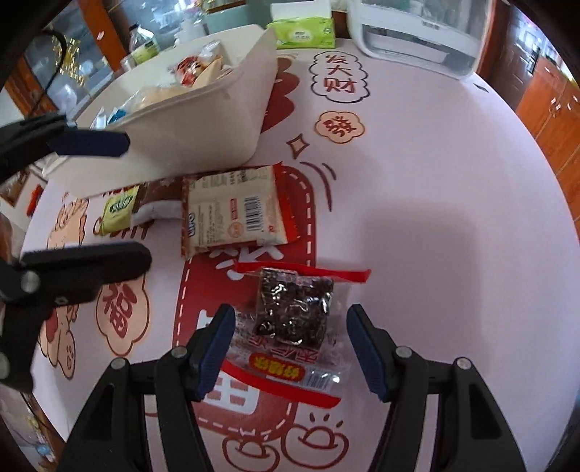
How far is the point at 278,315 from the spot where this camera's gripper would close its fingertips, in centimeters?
1.4

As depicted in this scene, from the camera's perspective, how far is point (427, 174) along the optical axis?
0.160m

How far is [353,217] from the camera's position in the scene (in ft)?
0.499

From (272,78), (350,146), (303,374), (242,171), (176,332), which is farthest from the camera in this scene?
(272,78)

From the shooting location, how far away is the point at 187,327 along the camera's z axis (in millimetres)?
135

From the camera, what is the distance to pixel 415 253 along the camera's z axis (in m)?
0.137

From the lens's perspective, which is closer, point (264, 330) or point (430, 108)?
point (264, 330)

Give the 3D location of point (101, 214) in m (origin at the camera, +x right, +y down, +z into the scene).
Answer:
(-0.228, -0.043, 0.192)

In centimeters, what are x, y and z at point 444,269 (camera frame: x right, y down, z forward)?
(10.9, 1.4, 13.0)

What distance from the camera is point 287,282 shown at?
120mm

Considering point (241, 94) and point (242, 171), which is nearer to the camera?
point (241, 94)

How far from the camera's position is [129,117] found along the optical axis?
0.106 meters

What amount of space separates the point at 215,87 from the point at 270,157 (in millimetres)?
88

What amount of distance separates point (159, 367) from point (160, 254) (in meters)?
0.120

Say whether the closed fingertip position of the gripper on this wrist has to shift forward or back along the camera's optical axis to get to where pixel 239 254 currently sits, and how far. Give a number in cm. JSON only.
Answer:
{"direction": "forward", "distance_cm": 2.2}

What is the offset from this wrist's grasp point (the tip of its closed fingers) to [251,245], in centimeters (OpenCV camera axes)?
(-2.7, -3.9, 1.6)

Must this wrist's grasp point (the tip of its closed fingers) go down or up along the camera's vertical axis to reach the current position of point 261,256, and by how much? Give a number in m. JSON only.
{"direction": "up", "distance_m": 0.032}

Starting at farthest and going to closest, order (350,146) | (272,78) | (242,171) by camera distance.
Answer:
(272,78)
(350,146)
(242,171)

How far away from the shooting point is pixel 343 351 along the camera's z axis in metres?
0.120

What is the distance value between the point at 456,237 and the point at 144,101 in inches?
12.14

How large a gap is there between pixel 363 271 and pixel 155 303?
0.154 meters

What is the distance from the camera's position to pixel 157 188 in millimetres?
164

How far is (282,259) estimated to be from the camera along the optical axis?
14.6 cm

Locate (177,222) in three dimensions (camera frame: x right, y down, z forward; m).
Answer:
(-0.096, -0.023, 0.169)

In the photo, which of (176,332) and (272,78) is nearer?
(176,332)

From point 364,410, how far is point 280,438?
5.5 cm

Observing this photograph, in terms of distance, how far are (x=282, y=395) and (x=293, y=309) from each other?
0.053 m
